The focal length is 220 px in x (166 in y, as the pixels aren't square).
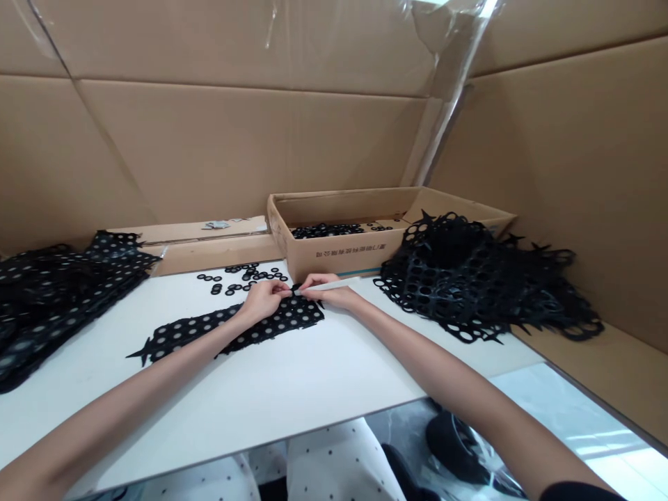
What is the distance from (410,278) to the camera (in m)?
0.444

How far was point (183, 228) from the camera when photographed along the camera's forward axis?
66.8 centimetres

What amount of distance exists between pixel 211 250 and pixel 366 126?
1.944 ft

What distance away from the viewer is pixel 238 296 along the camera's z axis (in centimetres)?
42.2

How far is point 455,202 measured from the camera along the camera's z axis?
63.5 centimetres

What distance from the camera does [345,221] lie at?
2.314 feet

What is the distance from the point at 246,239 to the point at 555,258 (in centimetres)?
70.2

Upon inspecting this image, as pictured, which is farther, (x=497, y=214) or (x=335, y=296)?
(x=497, y=214)

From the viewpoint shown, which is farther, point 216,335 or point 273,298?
point 273,298

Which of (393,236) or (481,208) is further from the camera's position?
(481,208)

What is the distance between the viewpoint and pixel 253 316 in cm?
31.8

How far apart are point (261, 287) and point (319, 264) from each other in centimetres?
12.0

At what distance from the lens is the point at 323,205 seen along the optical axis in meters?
0.621

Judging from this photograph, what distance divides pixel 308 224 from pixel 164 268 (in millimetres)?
413

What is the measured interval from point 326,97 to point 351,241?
18.82 inches

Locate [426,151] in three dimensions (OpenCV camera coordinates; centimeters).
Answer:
(25.9, -37.8, 66.2)

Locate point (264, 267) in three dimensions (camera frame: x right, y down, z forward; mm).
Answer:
(-171, 55, 517)

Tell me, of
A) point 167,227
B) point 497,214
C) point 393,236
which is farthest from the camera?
point 167,227

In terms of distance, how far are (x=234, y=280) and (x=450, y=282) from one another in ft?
1.410

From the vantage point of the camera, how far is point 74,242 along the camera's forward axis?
1.502ft

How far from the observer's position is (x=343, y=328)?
1.239 feet

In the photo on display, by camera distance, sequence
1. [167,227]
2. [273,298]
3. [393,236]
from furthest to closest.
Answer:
[167,227] > [393,236] > [273,298]

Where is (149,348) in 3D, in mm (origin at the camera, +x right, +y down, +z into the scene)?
(-282, 200, 301)
